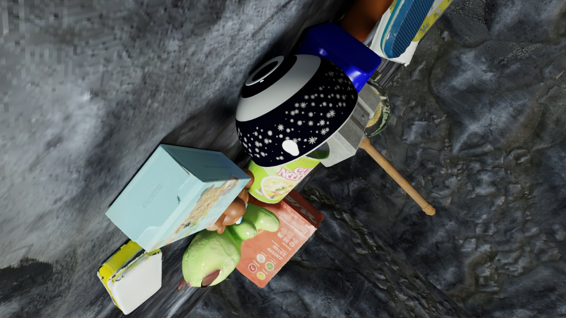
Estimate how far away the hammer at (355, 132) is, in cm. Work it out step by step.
Opposite edges: (323, 160), (435, 213)
True size across the line of sight ~ 23.6 cm
Size in pixels = sqrt((435 - 323)**2 + (213 - 160)**2) = 124 px
Focal length ~ 410 px
Distance from the camera = focal length * true size / size in pixels = 410 * 23.6 / 124 = 78.0 cm
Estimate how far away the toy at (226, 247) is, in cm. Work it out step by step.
Opposite edges: (178, 288), (265, 208)
True size across the line of sight ~ 21.9 cm
Size in pixels = sqrt((265 - 178)**2 + (288 - 208)**2) = 118 px
Distance from the camera = focal length * true size / size in pixels = 410 * 21.9 / 118 = 76.1 cm
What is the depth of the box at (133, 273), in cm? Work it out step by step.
Opposite edges: (108, 293), (161, 251)
True size across the line of sight ~ 8.3 cm
Size in pixels = sqrt((161 - 108)**2 + (293 - 251)**2) = 68 px
Distance from the camera = focal length * true size / size in pixels = 410 * 8.3 / 68 = 50.0 cm
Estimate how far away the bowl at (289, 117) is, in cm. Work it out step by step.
Opposite edges: (236, 108), (354, 107)
True size across the line of sight ~ 11.1 cm
Size in pixels = sqrt((354 - 236)**2 + (108 - 107)**2) = 118 px
Distance from the camera = focal length * true size / size in pixels = 410 * 11.1 / 118 = 38.6 cm
